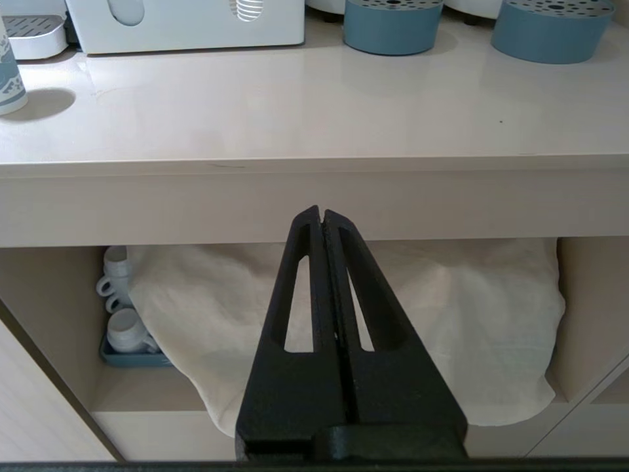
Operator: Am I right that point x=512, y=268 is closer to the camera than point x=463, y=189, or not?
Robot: No.
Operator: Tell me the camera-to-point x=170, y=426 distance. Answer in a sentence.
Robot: Point x=170, y=426 is at a depth of 726 mm.
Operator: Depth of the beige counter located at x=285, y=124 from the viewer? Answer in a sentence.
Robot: Measured from the camera, the beige counter located at x=285, y=124 is 398 mm away.
